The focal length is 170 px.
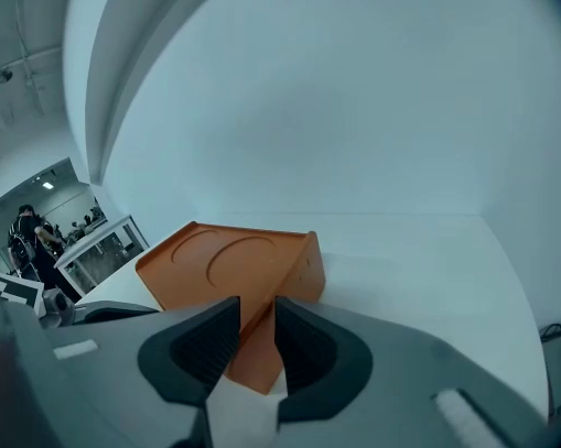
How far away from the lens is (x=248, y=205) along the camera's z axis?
1.492 ft

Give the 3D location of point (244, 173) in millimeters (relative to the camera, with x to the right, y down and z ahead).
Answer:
(-91, -128, 401)

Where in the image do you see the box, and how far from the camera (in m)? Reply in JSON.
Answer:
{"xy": [238, 263], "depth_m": 0.161}

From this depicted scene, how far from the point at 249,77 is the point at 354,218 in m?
0.34

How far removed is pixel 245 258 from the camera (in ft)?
0.56

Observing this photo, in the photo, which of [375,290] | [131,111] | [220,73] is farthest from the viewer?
[131,111]

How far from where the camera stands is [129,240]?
2.11 metres

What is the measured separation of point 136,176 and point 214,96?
863 mm

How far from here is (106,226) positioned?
1.26 metres

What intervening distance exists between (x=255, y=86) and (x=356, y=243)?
0.34 metres

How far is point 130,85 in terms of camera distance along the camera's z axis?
1.264ft

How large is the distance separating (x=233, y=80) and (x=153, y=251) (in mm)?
368

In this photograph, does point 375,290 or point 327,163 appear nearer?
point 375,290

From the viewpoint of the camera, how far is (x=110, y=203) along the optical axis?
193.6 centimetres

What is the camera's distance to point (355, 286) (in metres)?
0.19

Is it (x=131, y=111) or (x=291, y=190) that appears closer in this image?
(x=291, y=190)

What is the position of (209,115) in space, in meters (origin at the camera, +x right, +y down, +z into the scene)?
(-0.170, -0.272, 0.343)

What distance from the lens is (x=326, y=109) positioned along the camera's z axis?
0.800 feet
